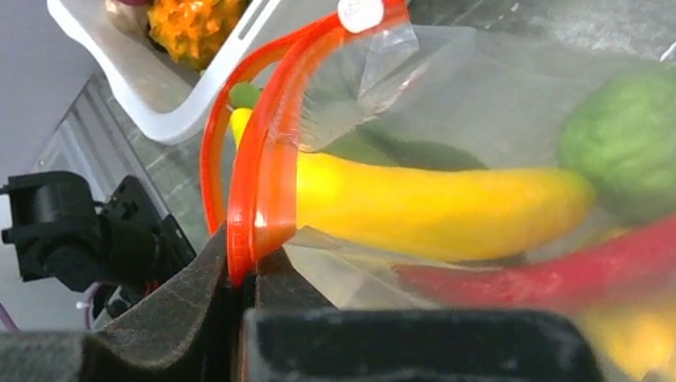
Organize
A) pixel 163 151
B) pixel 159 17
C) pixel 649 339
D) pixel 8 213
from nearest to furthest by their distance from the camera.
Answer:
pixel 649 339 → pixel 8 213 → pixel 159 17 → pixel 163 151

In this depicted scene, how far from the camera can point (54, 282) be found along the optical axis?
0.629 m

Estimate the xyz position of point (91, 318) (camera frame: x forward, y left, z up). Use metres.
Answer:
(0.573, 0.257, -0.133)

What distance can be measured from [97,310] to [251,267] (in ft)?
1.734

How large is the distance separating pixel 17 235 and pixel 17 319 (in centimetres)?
30.8

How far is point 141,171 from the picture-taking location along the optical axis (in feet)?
1.978

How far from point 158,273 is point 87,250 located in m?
0.090

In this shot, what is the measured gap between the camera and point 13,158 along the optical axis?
71.6 centimetres

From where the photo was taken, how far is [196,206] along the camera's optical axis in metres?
0.541

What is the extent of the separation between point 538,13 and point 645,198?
16.2cm

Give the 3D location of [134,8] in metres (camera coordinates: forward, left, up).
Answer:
(0.523, 0.197, 0.176)

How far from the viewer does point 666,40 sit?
1.157 feet

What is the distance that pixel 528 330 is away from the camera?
3.6 centimetres

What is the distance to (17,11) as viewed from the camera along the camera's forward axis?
60.7 centimetres

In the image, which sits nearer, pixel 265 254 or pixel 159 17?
pixel 265 254

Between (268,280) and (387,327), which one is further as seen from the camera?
(268,280)

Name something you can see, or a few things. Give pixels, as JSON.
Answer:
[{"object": "round green fruit", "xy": [655, 141]}, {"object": "red chilli", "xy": [609, 259]}, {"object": "zipper", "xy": [269, 141]}, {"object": "long yellow fruit", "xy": [439, 205]}]

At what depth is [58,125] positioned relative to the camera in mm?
727
